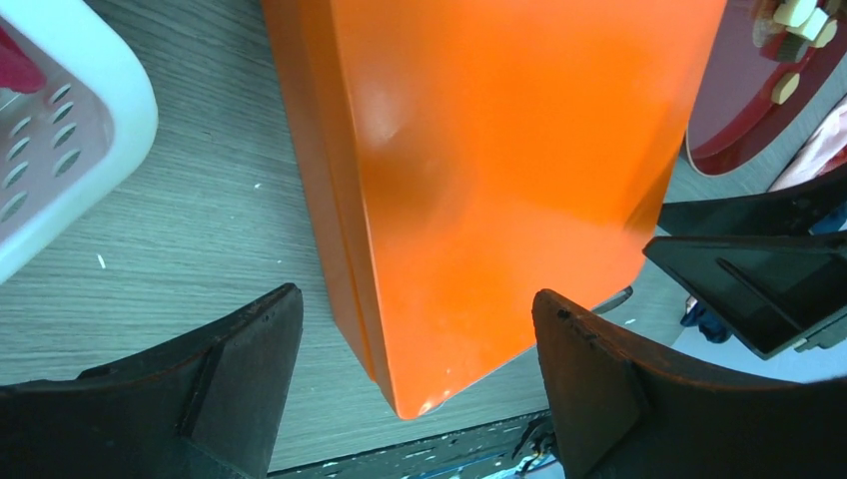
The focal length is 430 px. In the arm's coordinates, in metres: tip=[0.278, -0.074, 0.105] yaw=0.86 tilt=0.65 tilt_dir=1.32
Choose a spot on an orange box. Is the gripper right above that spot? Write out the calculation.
Orange box: pixel (489, 114)
Where the gripper would land: (389, 266)
Error right in the picture ≈ 0.042 m
Error up in the picture ≈ 0.051 m
Picture right, in the arm's axes = (cos(yaw), sin(yaw)) = (cos(0.86), sin(0.86)) = (0.652, 0.758)
Picture up, in the arm's axes = (-sin(yaw), cos(yaw)) = (-0.758, 0.652)
Move = error right × picture right + error up × picture up = 0.042 × (0.652, 0.758) + 0.051 × (-0.758, 0.652) = (-0.011, 0.065) m
Target = tip + move = (0.278, -0.074) + (-0.011, 0.065) = (0.267, -0.009) m
Length of the move = √((-0.011)² + 0.065²) = 0.066 m
Lined up (within 0.02 m)? 0.066 ≥ 0.02, so no
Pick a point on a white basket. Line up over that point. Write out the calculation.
White basket: pixel (78, 129)
Where the gripper would land: (389, 266)
Error right in the picture ≈ -0.073 m
Error up in the picture ≈ 0.064 m
Picture right, in the arm's axes = (cos(yaw), sin(yaw)) = (cos(0.86), sin(0.86)) = (0.652, 0.758)
Picture up, in the arm's axes = (-sin(yaw), cos(yaw)) = (-0.758, 0.652)
Move = error right × picture right + error up × picture up = -0.073 × (0.652, 0.758) + 0.064 × (-0.758, 0.652) = (-0.096, -0.014) m
Target = tip + move = (0.278, -0.074) + (-0.096, -0.014) = (0.182, -0.088) m
Length of the move = √((-0.096)² + (-0.014)²) = 0.097 m
Already lined up (within 0.02 m)? 0.097 ≥ 0.02, so no
